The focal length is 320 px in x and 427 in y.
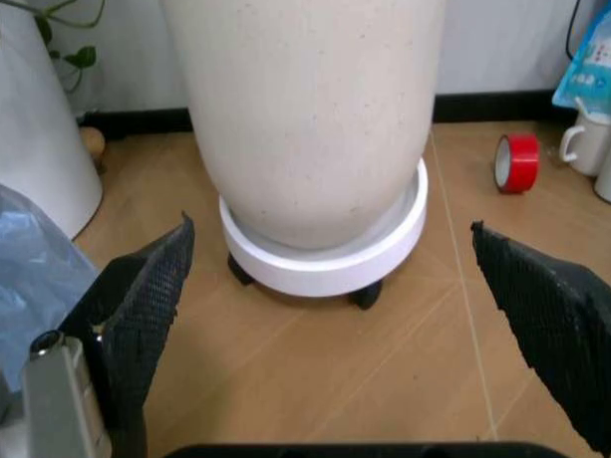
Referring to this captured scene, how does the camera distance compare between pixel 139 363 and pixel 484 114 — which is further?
pixel 484 114

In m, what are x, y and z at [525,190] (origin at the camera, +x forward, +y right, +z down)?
(0.662, 0.449, -0.059)

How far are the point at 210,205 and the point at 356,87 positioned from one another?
0.532m

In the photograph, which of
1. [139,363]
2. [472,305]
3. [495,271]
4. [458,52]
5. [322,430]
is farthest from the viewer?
[458,52]

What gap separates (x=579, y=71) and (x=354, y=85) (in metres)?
0.623

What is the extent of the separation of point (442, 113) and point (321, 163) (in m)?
0.631

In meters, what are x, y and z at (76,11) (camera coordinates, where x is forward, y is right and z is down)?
(0.906, -0.666, -0.474)

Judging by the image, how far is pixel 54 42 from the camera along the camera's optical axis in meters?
0.950

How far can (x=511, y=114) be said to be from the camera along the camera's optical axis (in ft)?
2.808

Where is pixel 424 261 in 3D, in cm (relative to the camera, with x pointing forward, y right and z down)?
(60.8, 22.1, 4.5)

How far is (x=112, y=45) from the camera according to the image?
3.073ft

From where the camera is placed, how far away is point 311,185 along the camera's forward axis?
40.8 cm

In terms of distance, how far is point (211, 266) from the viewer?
663 mm

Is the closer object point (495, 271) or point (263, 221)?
point (495, 271)

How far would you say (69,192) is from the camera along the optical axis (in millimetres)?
735

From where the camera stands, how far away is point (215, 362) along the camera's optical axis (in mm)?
526

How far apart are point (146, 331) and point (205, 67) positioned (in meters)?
0.341

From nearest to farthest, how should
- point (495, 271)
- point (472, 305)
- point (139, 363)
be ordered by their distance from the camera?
point (139, 363) < point (495, 271) < point (472, 305)

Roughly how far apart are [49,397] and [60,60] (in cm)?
119.1

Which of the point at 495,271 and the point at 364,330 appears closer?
the point at 495,271

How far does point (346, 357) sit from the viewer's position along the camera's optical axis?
509 mm

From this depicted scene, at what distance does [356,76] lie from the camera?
34.4cm

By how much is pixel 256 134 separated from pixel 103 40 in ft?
2.764
